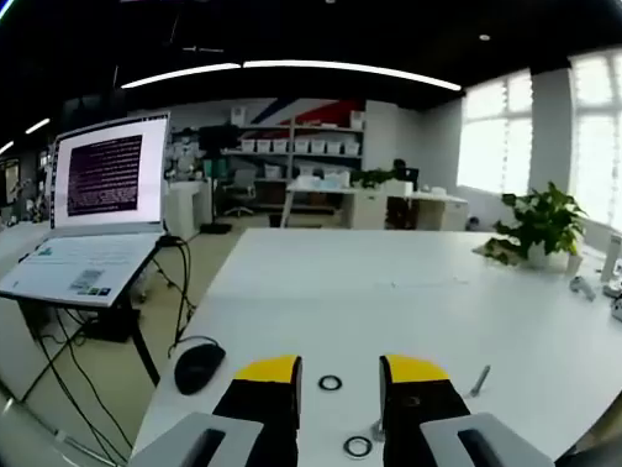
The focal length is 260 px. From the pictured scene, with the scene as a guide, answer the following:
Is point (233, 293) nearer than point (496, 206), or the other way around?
point (233, 293)

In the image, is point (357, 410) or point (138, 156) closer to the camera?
point (357, 410)

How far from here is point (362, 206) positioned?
3109 mm

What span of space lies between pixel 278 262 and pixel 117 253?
20.44 inches

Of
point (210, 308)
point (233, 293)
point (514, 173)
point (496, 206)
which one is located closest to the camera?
point (210, 308)

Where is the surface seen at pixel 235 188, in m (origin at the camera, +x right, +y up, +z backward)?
(-1.585, 0.932, -5.225)

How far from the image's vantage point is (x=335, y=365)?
1.282ft

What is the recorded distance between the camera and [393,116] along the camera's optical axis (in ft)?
16.989

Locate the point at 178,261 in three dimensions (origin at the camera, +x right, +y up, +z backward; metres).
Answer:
(-1.604, -0.319, -2.845)

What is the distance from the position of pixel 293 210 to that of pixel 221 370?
15.976 ft

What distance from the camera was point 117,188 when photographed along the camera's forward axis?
0.434m

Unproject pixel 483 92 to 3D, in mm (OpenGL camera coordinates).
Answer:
(2640, 2286, -3014)

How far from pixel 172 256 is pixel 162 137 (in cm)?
297.2

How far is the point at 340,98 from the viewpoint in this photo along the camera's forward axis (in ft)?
17.172

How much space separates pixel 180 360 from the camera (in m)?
0.336

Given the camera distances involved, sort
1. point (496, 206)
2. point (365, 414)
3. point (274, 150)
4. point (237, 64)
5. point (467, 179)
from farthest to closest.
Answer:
point (274, 150) > point (467, 179) > point (237, 64) > point (496, 206) > point (365, 414)

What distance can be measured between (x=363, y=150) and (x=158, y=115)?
5.299 m

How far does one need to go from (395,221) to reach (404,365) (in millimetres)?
4226

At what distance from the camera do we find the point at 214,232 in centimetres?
391.3

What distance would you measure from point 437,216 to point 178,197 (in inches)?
137.99

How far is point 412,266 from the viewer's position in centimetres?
81.5

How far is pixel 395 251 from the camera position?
96.2 centimetres

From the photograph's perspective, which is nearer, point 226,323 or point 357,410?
point 357,410
